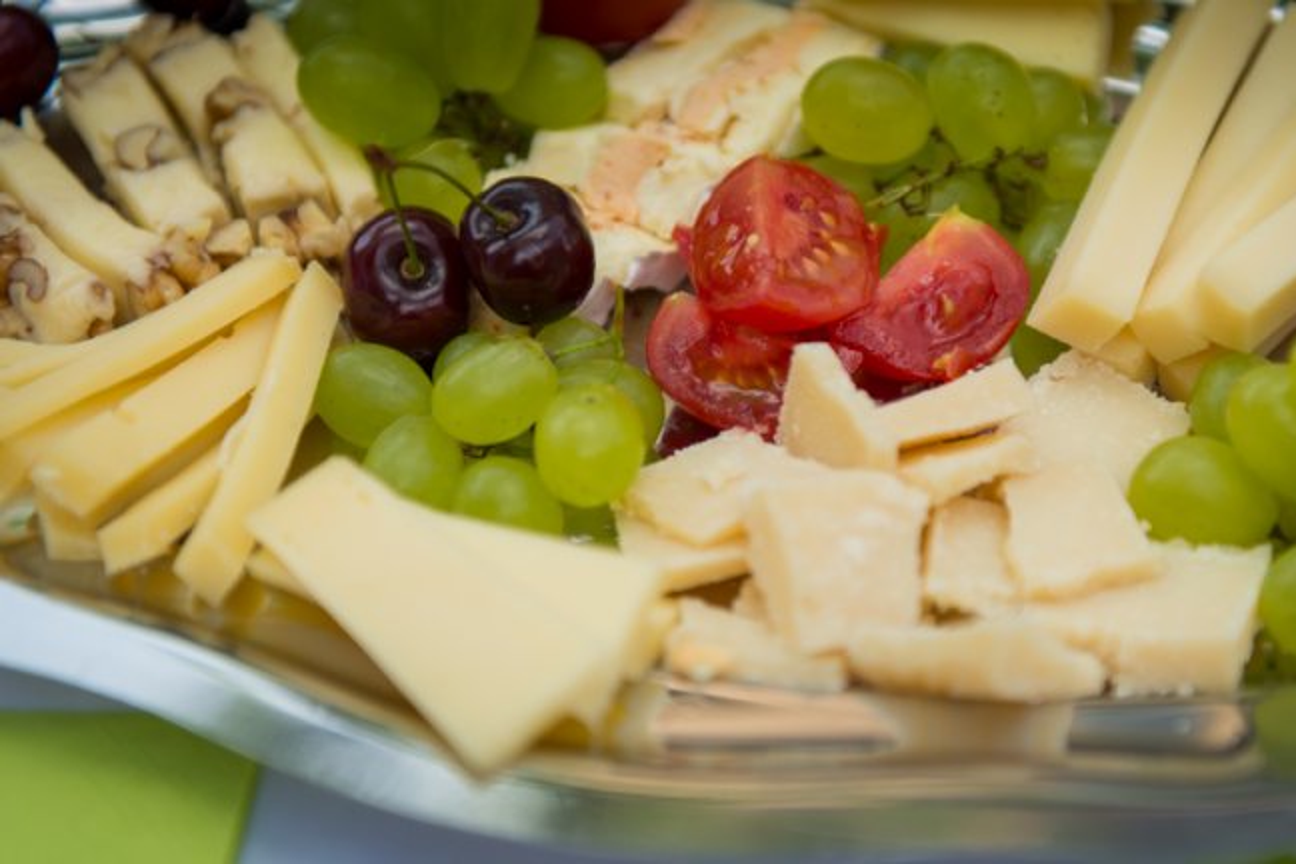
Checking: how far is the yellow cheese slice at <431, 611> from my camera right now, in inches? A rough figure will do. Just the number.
14
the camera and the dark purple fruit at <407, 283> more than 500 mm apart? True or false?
False
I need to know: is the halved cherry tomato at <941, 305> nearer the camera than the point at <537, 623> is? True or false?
False
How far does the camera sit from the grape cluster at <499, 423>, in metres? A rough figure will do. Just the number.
0.38
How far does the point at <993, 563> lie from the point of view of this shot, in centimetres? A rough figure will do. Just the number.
37
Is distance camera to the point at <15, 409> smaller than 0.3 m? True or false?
False
